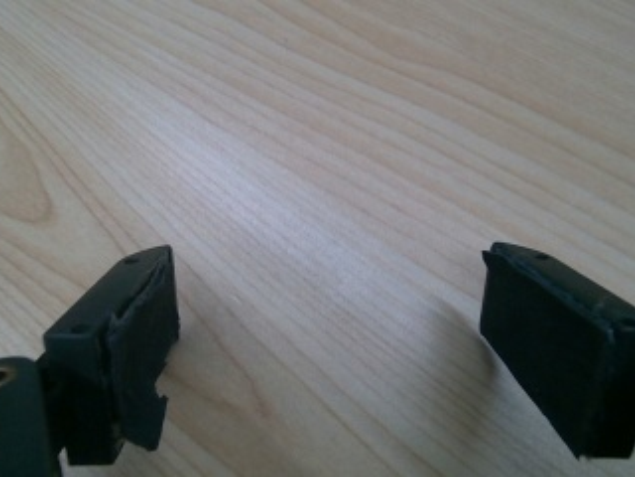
Depth of the surface at [270, 438] from the viewer? I need it in cm. Digits only.
9.8
Depth of the surface at [516, 120] from the viewer? I need it in cm. Digits only.
15.0
Depth of the surface at [350, 269] from the viewer? I need it in cm. Digits only.
12.0
